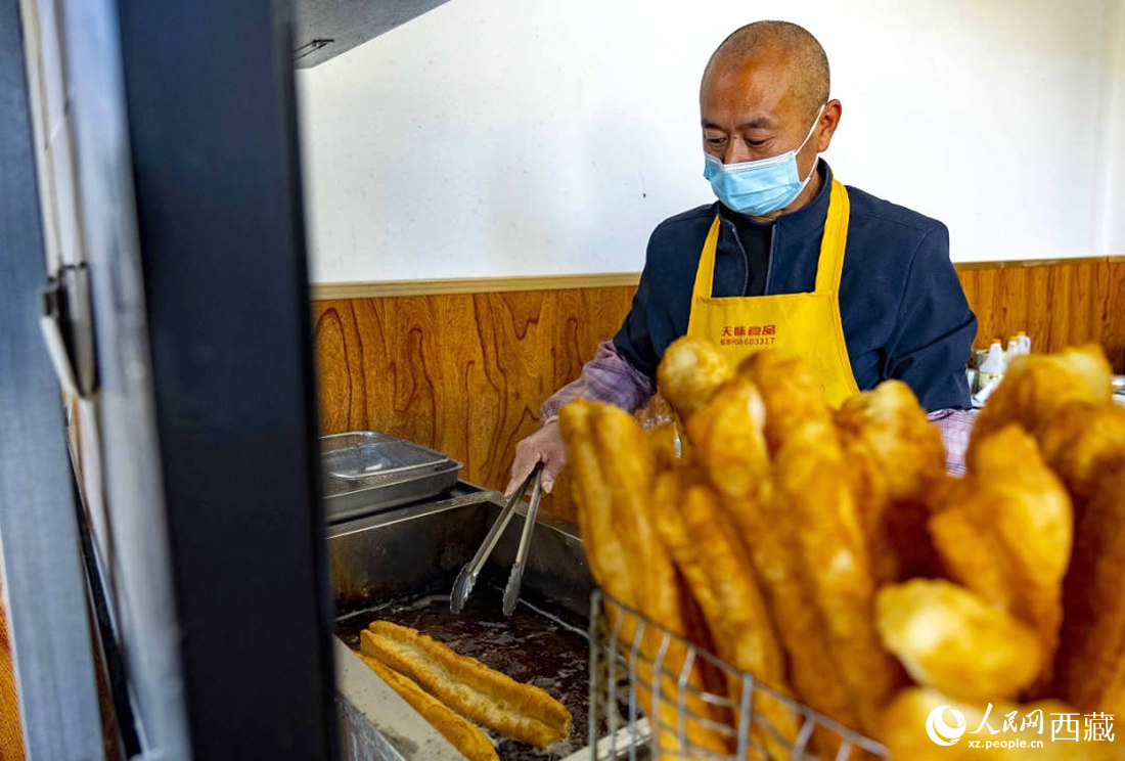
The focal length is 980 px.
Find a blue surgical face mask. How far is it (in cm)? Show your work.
Pixel: (760, 180)
Edges: (715, 193), (816, 163)
Span in the image = √((816 - 715)² + (193 - 163)²) = 105 px
Physical span ≈ 14.0 cm
Depth = focal length · physical span / span in the image = 980 · 14.0 / 105 = 130.7 cm
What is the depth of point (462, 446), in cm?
171.6
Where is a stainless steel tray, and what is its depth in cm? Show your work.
Pixel: (379, 473)
Edges: (323, 474), (460, 469)
Span in the image = √((460 - 323)² + (474 - 469)²) = 137 px
Physical span ≈ 18.1 cm
Depth = focal length · physical span / span in the image = 980 · 18.1 / 137 = 129.5 cm
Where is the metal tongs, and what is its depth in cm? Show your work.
Pixel: (494, 540)
Edges: (458, 613), (542, 462)
Span in the image = √((542 - 458)² + (613 - 462)²) = 173 px
Physical span ≈ 18.0 cm
Depth = focal length · physical span / span in the image = 980 · 18.0 / 173 = 102.0 cm
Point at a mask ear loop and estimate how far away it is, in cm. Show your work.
Pixel: (806, 141)
Edges: (801, 186), (822, 104)
Span in the image = √((822 - 801)² + (186 - 104)²) = 85 px
Physical span ≈ 11.0 cm
Depth = focal length · physical span / span in the image = 980 · 11.0 / 85 = 126.8 cm
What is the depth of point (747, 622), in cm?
53.3
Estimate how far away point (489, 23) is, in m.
1.638
